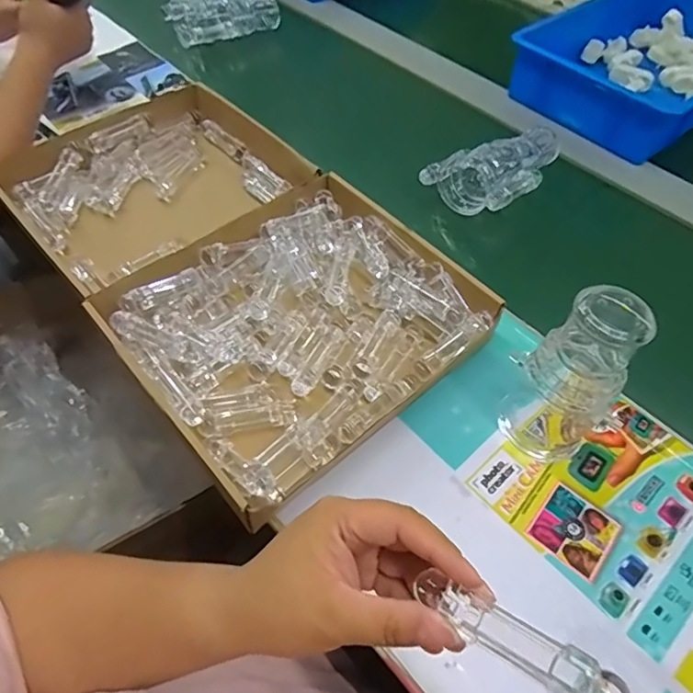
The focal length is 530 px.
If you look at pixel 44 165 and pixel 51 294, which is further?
pixel 51 294

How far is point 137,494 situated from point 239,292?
1.041 feet

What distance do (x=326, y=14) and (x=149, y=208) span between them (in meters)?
0.603

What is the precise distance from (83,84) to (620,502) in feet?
3.069

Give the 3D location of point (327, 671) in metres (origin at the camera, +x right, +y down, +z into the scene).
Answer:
(-0.017, 0.299, 0.491)

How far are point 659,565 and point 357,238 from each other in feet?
1.374

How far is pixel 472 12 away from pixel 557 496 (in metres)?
1.111

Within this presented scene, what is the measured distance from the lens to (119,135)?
69.5 cm

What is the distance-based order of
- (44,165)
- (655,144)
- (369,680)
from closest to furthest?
(369,680), (44,165), (655,144)

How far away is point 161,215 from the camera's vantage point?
662 millimetres

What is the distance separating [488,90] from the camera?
893 mm

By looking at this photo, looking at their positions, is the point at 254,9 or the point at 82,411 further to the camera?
the point at 254,9

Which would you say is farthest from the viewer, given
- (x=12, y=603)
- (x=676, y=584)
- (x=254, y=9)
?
(x=254, y=9)

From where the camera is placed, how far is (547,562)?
442 mm

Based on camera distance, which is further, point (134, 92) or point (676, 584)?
point (134, 92)

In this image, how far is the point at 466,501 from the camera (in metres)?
0.468

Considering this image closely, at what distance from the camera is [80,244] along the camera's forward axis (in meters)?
0.629

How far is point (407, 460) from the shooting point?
0.488m

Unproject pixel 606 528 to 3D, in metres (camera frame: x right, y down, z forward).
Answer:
(0.222, 0.156, 0.455)

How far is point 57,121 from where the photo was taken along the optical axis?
2.534 feet

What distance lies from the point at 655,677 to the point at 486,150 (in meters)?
0.577

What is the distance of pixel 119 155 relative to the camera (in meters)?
0.696

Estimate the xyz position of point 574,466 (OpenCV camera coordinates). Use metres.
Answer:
(0.210, 0.110, 0.489)
